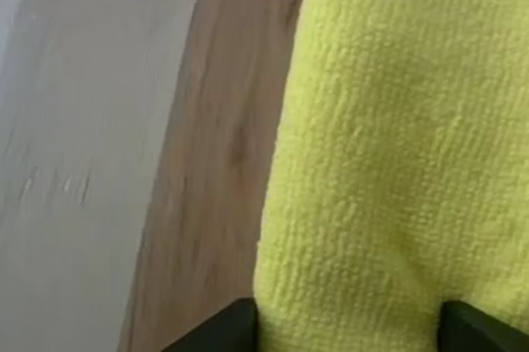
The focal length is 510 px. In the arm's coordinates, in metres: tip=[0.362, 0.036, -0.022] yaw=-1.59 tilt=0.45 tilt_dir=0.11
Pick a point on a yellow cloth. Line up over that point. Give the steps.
Yellow cloth: pixel (475, 55)
Where the gripper would land: (361, 327)
Error right in the image ≈ 0.024 m
Error up in the image ≈ 0.055 m
Image right, in the arm's axes = (cos(yaw), sin(yaw)) = (cos(-1.59), sin(-1.59)) = (-0.019, -1.000)
Image up, in the arm's axes = (-sin(yaw), cos(yaw)) = (1.000, -0.019)
Move = error right · image right + error up · image up = 0.024 · (-0.019, -1.000) + 0.055 · (1.000, -0.019) = (0.055, -0.025) m
Goal = tip + move = (0.362, 0.036) + (0.055, -0.025) = (0.417, 0.011) m
Length of the move = √(0.055² + (-0.025)²) = 0.060 m
Already lined up (within 0.02 m)? 0.060 ≥ 0.02, so no
